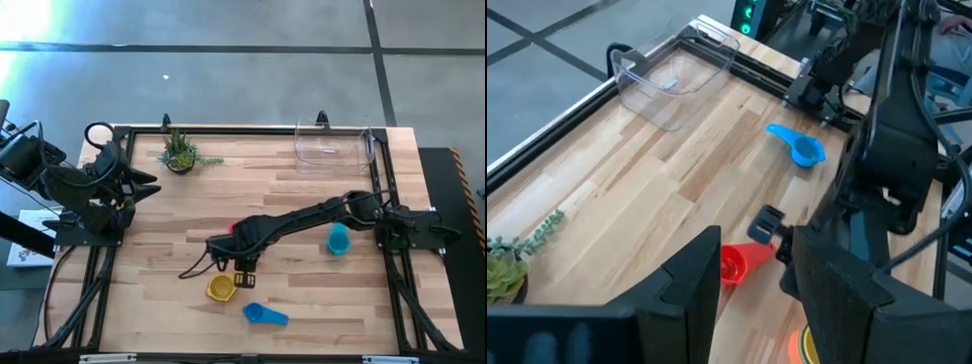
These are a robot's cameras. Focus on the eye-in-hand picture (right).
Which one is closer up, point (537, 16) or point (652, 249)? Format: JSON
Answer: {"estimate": "point (652, 249)"}
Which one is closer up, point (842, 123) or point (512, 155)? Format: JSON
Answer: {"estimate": "point (512, 155)"}
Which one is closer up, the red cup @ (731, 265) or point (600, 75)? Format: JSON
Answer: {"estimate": "red cup @ (731, 265)"}
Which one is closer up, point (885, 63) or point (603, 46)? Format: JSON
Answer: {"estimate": "point (885, 63)"}
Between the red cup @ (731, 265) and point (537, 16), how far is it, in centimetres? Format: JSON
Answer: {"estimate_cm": 238.0}
